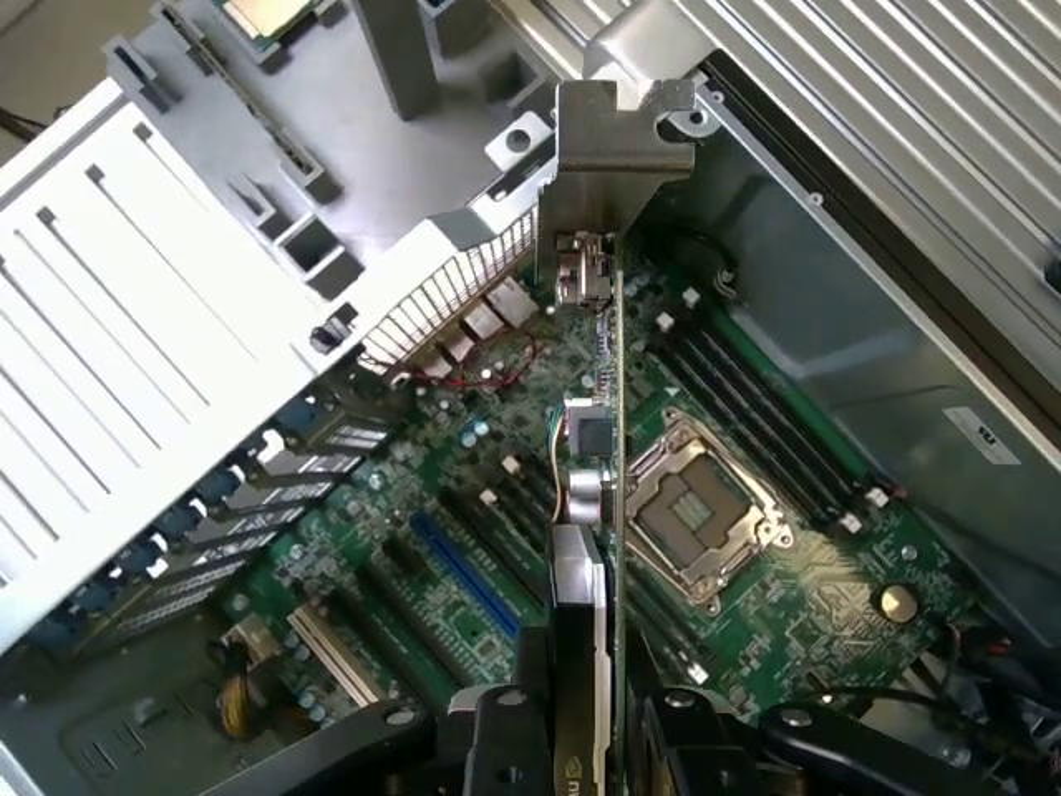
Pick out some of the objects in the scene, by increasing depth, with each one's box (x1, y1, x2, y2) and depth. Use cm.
1. ribbed metal panel: [363, 207, 537, 366]; 30.0 cm
2. black memory slot: [628, 607, 685, 685]; 35.2 cm
3. black memory slot: [627, 565, 701, 653]; 35.6 cm
4. blue expansion slot: [409, 512, 521, 640]; 35.7 cm
5. black memory slot: [356, 565, 476, 687]; 35.9 cm
6. black memory slot: [328, 590, 449, 716]; 36.0 cm
7. CPU socket: [627, 408, 792, 612]; 36.1 cm
8. black memory slot: [381, 536, 431, 580]; 36.2 cm
9. black memory slot: [512, 478, 555, 526]; 36.2 cm
10. black memory slot: [491, 481, 547, 556]; 36.3 cm
11. black memory slot: [690, 327, 857, 501]; 36.3 cm
12. green motherboard: [225, 265, 970, 718]; 36.3 cm
13. black memory slot: [519, 454, 555, 511]; 36.4 cm
14. black memory slot: [438, 488, 547, 607]; 36.5 cm
15. black memory slot: [653, 342, 831, 521]; 36.8 cm
16. black memory slot: [670, 333, 845, 511]; 36.8 cm
17. ribbed metal panel: [0, 81, 323, 642]; 40.1 cm
18. ribbed metal panel: [675, 0, 1061, 385]; 40.6 cm

